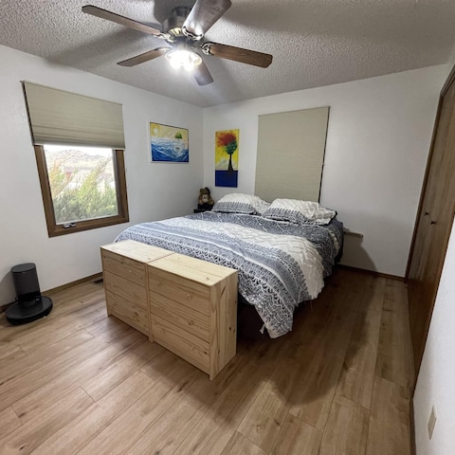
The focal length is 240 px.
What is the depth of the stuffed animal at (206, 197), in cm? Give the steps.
Endpoints: (205, 186), (205, 210)
Physical size ≈ 41.6 cm
Apparent size = 210 − 186 = 24 px
Distance from the camera = focal length × physical size / apparent size = 240 × 41.6 / 24 = 416.0 cm
